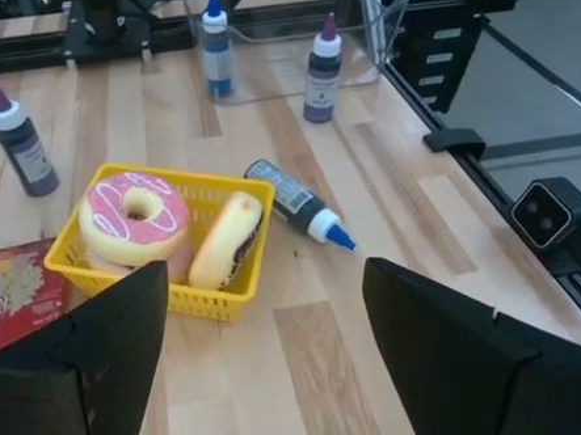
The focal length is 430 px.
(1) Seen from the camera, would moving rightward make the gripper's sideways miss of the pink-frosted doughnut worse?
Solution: yes
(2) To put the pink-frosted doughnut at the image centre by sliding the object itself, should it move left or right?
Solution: right
